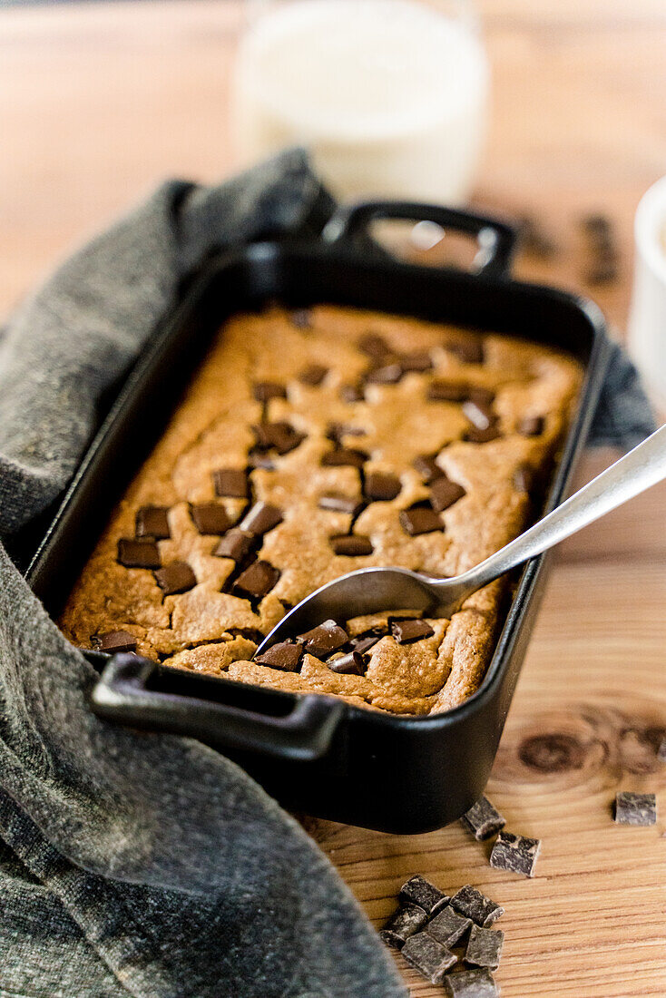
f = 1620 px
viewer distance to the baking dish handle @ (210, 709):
39 cm
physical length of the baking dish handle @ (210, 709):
6 cm
